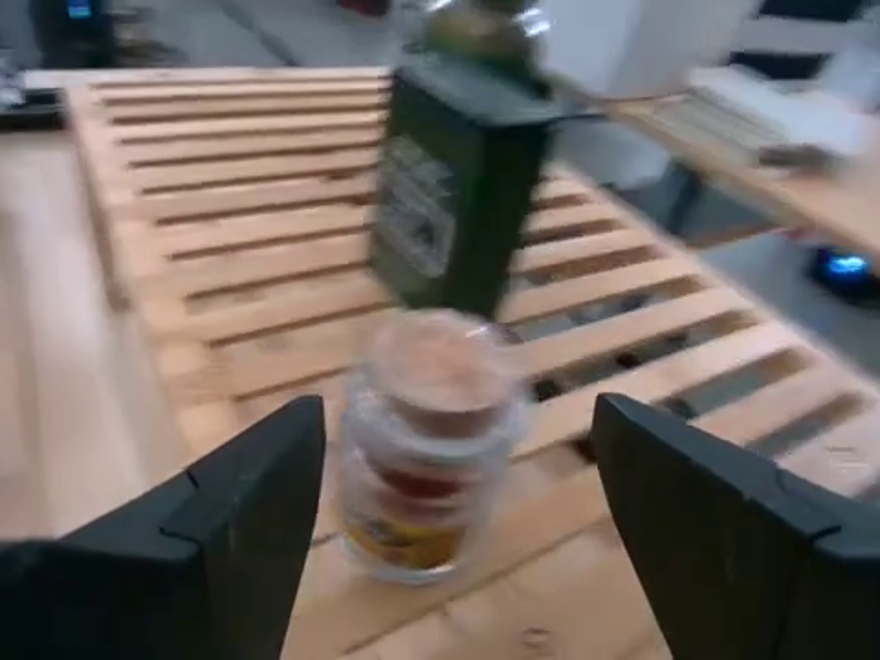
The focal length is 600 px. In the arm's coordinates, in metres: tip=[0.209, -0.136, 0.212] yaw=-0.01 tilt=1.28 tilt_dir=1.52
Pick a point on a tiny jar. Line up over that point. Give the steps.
Tiny jar: pixel (426, 461)
Spot straight below the gripper: (450, 473)
Gap right in the picture ≈ -0.005 m
Gap up in the picture ≈ 0.002 m
Picture right, in the arm's axes = (cos(yaw), sin(yaw)) = (cos(-0.01), sin(-0.01)) = (1.000, -0.010)
Picture up, in the arm's axes = (-sin(yaw), cos(yaw)) = (0.010, 1.000)
Move = gap right × picture right + gap up × picture up = -0.005 × (1.000, -0.010) + 0.002 × (0.010, 1.000) = (-0.005, 0.002) m
Goal = tip + move = (0.209, -0.136) + (-0.005, 0.002) = (0.204, -0.134) m
Distance to move = √((-0.005)² + 0.002²) = 0.005 m
Lined up already (within 0.02 m)? 0.005 < 0.02, so yes
